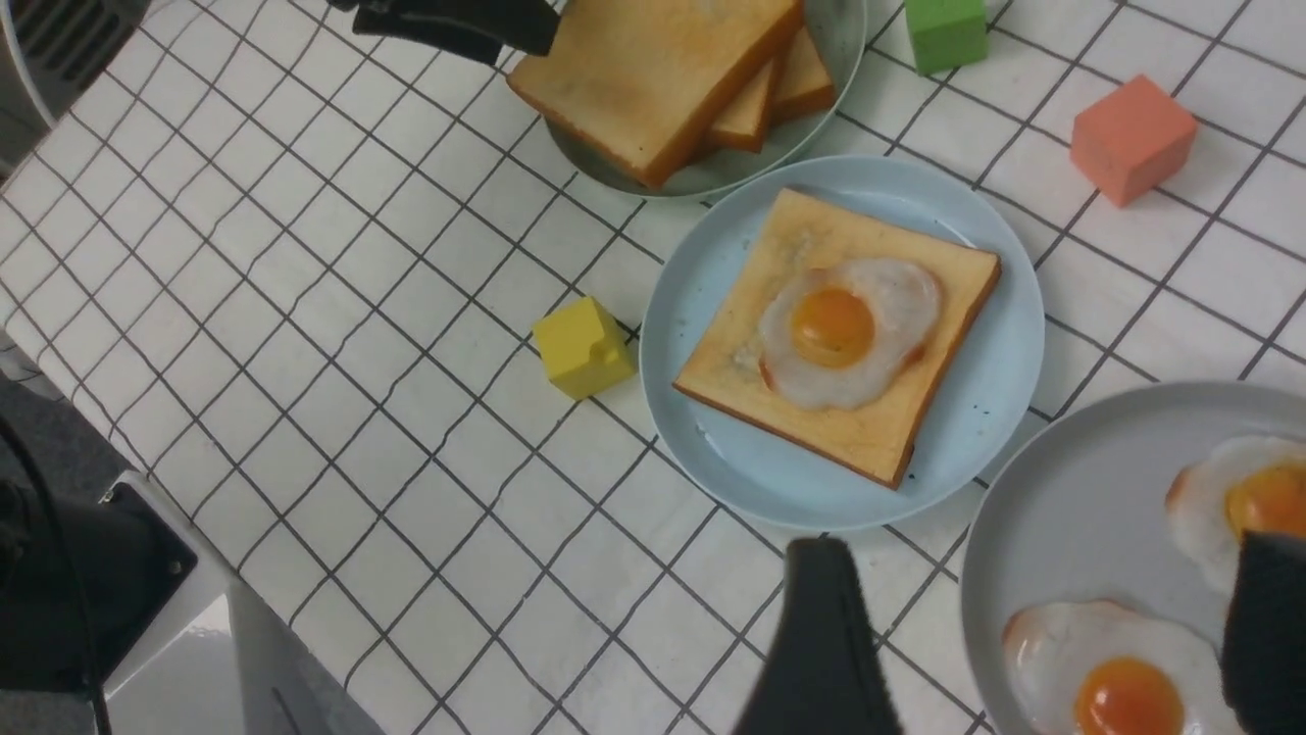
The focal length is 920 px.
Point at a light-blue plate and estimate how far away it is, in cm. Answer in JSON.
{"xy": [759, 473], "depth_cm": 44.2}
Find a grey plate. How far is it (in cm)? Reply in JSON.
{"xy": [1067, 529], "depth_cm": 39.1}
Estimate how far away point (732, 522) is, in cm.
43.8
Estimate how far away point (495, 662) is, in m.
0.45
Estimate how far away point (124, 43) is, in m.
0.72
